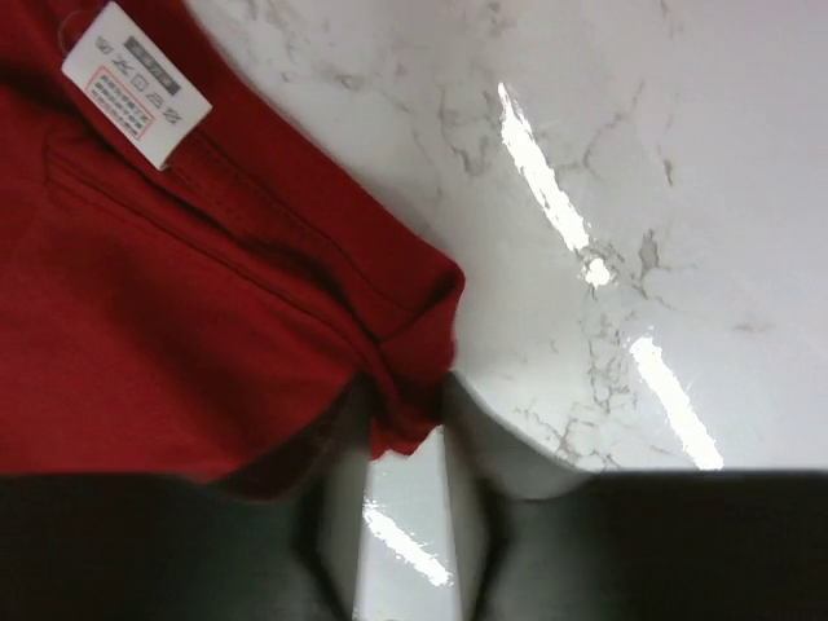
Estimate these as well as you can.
**Question:** Measuring sideways from the white care label @ (136, 84), which edge of the frame, right or left, could a ruler reach only in the longest distance?
a: left
b: right
**Answer:** b: right

**Question:** If this image is rotated 90 degrees clockwise, would the white care label @ (136, 84) end up above or below the gripper?
a: below
b: above
**Answer:** b: above

